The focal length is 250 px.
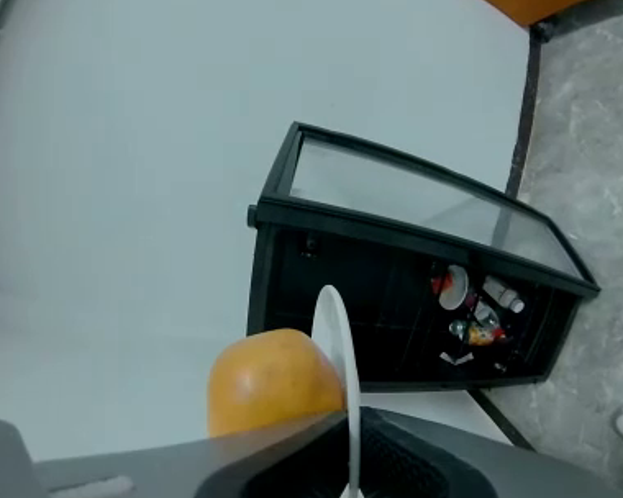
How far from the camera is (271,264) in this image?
1.543 feet

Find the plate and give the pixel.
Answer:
(333, 354)

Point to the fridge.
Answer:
(371, 290)

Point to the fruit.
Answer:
(264, 382)

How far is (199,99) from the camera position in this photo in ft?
2.619

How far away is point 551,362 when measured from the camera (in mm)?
565

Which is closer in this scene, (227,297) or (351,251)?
(351,251)

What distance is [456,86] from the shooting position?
821 millimetres

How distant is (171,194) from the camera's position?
845 mm

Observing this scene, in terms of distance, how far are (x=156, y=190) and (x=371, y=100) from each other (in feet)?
2.647

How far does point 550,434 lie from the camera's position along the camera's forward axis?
48.6cm

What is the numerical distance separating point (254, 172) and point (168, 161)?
1.022 ft

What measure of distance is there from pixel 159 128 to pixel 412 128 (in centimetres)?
88.9

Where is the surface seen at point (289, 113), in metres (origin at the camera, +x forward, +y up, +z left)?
(0.824, 0.459, 0.084)

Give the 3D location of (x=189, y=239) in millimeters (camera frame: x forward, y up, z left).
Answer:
(872, 41, 435)

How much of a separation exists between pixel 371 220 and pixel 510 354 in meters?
0.745

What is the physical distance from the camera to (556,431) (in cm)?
46.8

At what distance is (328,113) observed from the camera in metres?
0.831
